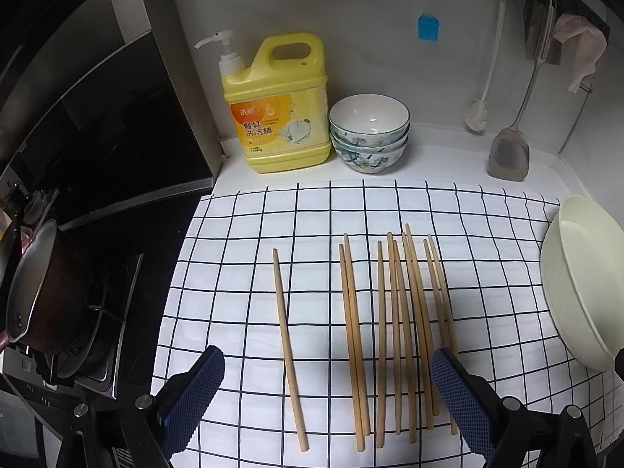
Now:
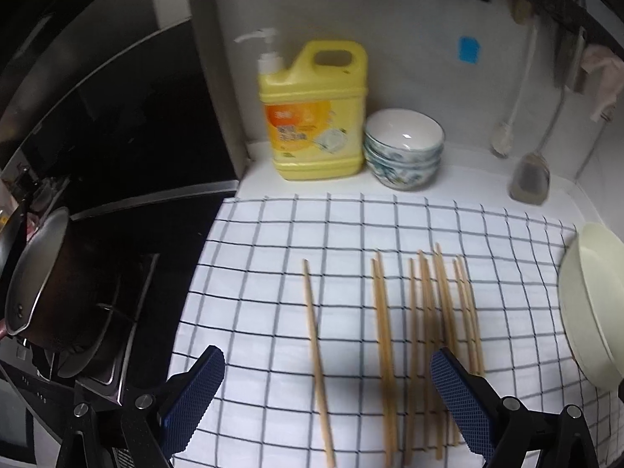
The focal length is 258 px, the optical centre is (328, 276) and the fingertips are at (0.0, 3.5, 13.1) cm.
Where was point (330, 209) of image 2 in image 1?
[298, 198]
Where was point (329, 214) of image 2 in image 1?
[298, 203]
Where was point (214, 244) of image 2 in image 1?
[192, 241]
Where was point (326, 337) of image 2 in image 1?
[295, 322]
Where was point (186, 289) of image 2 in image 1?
[167, 285]
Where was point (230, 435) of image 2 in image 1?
[210, 419]
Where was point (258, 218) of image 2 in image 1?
[231, 212]
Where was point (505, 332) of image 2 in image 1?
[481, 311]
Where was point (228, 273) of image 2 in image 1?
[204, 266]
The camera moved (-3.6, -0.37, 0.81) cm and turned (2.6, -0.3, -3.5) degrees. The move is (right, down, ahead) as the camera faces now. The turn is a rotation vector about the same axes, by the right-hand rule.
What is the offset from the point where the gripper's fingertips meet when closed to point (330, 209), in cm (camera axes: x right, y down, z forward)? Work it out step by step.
In image 1: (298, 198)
Lens distortion: small
With the camera's turn undone = (298, 198) rotated by (-2.6, 0.3, 3.5) degrees = (304, 209)
Parallax in x = 304 - 330 = -26 px
Pixels from centre = 304 - 328 = -24 px
Depth = (focal length * move right - pixels from centre * move ahead) / parallax = (258 * (-3.6) - (-24) * 0.81) / (-26) = (-928.8 - (-19.44)) / (-26) = -909.36 / (-26) = 35.0 cm
Right of the camera = (x - centre x) * depth / focal length = (330 - 328) * 35.0 / 258 = 0.3 cm
Down from the camera = (y - centre y) * depth / focal length = (209 - 276) * 35.0 / 258 = -9.1 cm
Offset = (right, down, depth) - fingertips = (0.3, -9.1, 35.0) - (0.0, 3.5, 13.1) = (0.3, -12.6, 21.9) cm
Between the fingers? no
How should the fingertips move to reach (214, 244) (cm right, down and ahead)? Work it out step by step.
In image 1: (192, 241)
Lens distortion: too large to triangulate
Depth ≈ 32.3 cm
Right of the camera ≈ -15.4 cm
Down from the camera ≈ -4.3 cm
Offset = (right, down, depth) - fingertips = (-15.4, -4.3, 32.3) - (0.0, 3.5, 13.1) = (-15.4, -7.8, 19.2) cm
Between the fingers? no
